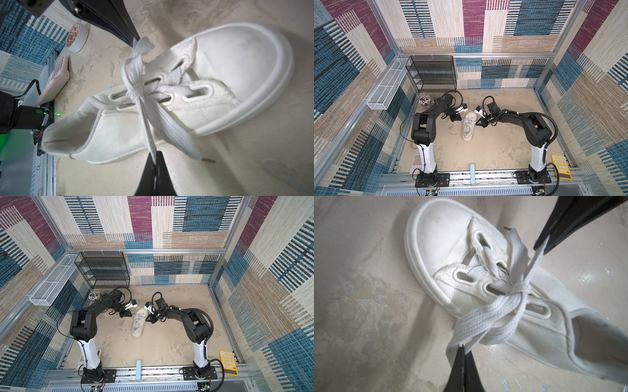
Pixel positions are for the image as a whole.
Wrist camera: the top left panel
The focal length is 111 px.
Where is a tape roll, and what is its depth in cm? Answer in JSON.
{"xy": [77, 37], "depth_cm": 33.2}
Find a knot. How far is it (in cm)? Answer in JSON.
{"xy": [136, 90], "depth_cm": 9.4}
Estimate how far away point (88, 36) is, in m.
0.348
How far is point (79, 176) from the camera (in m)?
0.216
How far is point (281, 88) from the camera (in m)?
0.076
